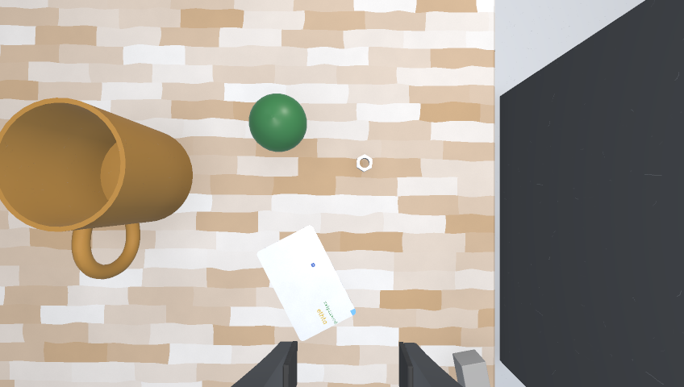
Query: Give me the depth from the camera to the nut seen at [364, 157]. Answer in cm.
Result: 29.7 centimeters
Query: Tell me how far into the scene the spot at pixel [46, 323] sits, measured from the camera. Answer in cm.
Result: 30.1 centimeters
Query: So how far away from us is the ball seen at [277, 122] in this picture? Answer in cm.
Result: 25.9 centimeters
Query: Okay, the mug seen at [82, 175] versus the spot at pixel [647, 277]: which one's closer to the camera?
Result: the mug seen at [82, 175]
